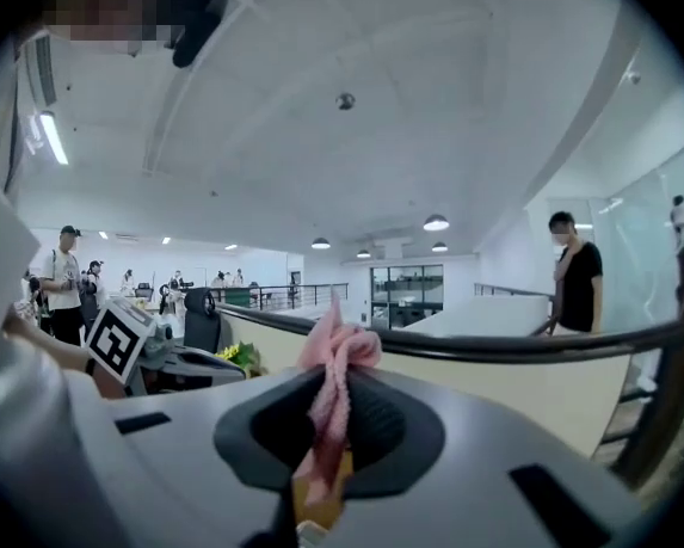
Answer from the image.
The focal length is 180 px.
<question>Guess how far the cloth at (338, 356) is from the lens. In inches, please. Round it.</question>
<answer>4 inches.</answer>
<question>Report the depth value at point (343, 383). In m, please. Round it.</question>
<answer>0.09 metres.</answer>
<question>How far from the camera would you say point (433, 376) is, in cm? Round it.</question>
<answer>41 centimetres.</answer>
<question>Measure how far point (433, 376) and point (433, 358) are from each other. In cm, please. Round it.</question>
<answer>5 centimetres.</answer>
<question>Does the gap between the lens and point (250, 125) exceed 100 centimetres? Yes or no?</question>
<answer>Yes.</answer>
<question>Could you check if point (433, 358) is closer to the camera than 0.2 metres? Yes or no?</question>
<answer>No.</answer>
